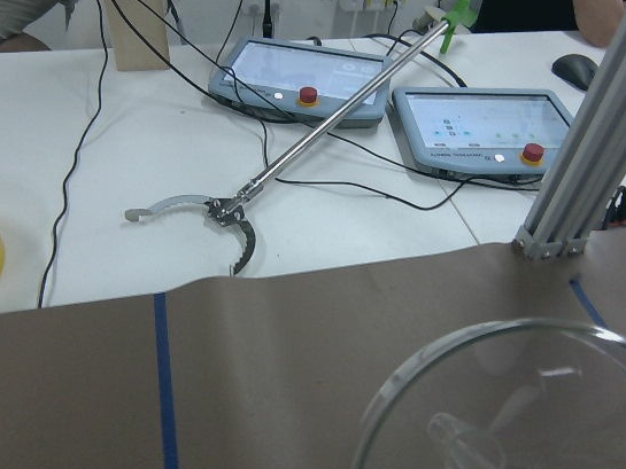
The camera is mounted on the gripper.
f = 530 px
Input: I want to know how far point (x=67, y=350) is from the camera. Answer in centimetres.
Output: 42.9cm from the camera.
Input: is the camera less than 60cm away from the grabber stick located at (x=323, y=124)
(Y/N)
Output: N.
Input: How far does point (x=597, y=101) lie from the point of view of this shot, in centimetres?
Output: Around 45.5cm.
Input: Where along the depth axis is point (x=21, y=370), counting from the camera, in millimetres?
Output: I'd estimate 410mm.
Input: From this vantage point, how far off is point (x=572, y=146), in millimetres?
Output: About 484mm from the camera.
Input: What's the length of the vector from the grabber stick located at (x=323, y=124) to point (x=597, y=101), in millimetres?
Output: roughly 400mm
